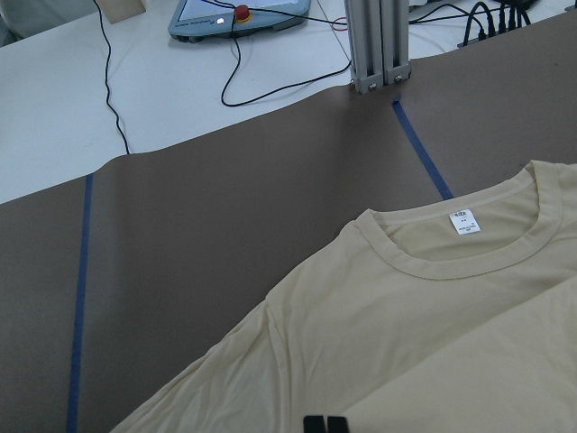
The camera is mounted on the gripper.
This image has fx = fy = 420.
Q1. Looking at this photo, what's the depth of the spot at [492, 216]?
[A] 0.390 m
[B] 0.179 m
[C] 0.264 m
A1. [A]

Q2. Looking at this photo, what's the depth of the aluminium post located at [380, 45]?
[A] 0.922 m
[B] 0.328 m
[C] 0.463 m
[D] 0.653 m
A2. [C]

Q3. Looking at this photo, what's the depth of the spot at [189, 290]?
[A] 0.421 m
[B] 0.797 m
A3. [A]

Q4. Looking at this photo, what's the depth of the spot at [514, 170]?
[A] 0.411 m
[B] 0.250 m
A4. [A]

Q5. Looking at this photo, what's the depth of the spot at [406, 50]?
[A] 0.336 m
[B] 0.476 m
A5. [B]

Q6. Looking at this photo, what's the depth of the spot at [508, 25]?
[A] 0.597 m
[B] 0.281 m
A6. [A]

